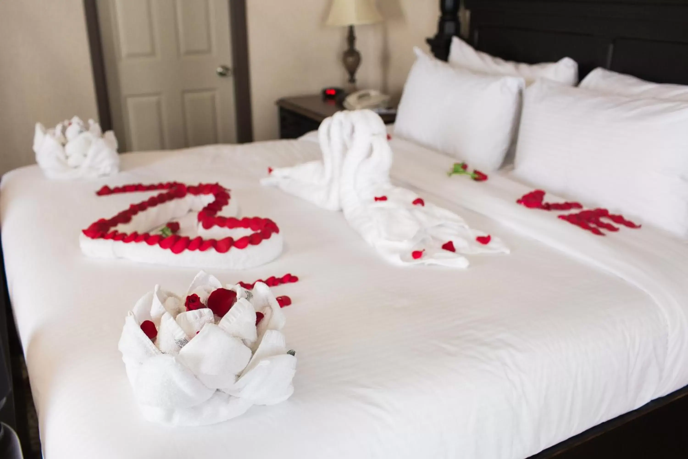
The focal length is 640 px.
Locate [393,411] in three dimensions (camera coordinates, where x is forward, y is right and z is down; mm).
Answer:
(1126, 87, 319)

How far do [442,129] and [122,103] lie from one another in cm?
194

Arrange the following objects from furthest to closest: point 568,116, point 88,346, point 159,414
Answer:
1. point 568,116
2. point 88,346
3. point 159,414

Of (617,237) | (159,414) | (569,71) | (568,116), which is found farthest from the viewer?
(569,71)

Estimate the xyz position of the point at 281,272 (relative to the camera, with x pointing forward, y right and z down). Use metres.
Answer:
(1.61, -0.16, 0.11)

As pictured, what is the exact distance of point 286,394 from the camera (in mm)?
1095

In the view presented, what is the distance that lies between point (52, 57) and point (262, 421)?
2819 mm

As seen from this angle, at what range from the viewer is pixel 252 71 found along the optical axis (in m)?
3.73

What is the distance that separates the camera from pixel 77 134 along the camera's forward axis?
238cm

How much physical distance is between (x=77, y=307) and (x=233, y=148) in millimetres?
1446

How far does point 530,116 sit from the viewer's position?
2219 millimetres

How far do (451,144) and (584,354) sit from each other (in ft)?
4.38

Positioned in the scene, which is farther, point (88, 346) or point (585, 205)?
point (585, 205)

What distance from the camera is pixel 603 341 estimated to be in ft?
4.47

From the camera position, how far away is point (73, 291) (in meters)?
1.51

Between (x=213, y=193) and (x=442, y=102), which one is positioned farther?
(x=442, y=102)

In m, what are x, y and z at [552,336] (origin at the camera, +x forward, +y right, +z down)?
(1.33, 0.43, 0.22)

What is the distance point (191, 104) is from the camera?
3.77 meters

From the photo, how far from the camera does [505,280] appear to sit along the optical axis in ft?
5.08

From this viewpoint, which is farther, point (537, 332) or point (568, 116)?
point (568, 116)

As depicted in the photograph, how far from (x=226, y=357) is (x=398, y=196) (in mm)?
982

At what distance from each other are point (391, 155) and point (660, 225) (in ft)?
2.59

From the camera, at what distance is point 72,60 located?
3.29m
